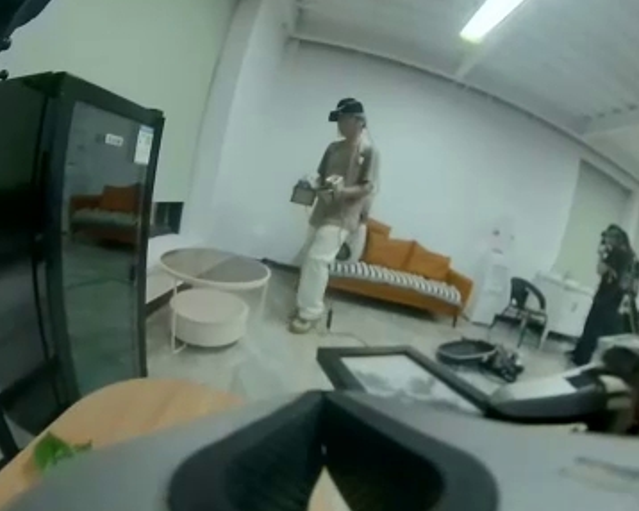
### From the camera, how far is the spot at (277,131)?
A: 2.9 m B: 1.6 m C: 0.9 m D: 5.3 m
A

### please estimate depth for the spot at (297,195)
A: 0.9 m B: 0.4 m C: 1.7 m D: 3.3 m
C

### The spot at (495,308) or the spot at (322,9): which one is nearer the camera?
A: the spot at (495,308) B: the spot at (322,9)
B

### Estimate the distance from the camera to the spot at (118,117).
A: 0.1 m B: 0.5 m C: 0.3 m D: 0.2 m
B

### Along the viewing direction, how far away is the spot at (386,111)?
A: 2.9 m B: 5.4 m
A

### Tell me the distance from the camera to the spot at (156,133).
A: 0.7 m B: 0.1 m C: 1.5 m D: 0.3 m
A

